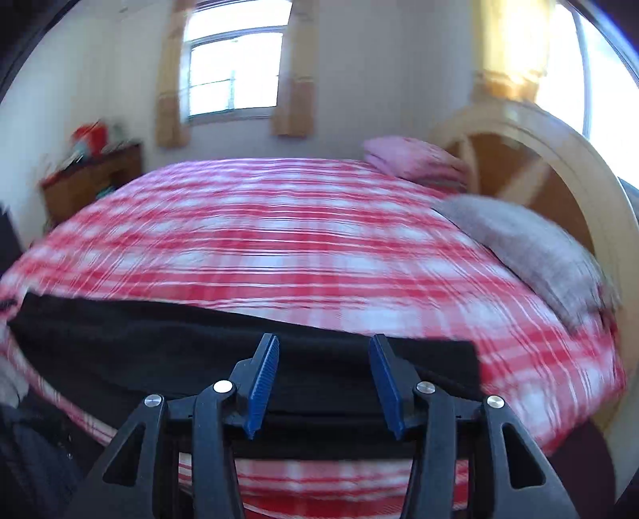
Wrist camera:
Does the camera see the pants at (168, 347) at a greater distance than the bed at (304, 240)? No.
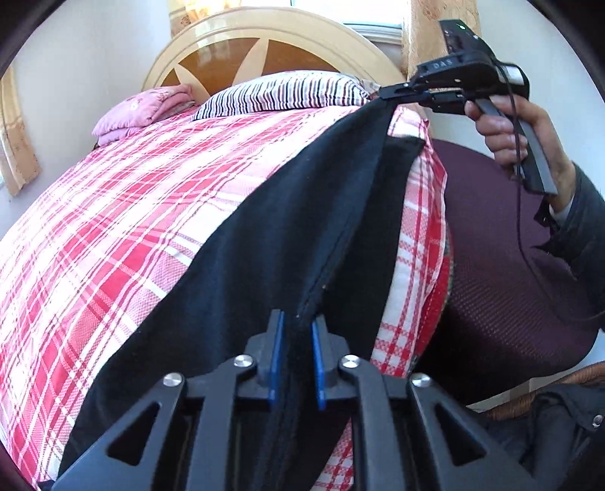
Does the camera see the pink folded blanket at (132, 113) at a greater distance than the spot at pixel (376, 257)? Yes.
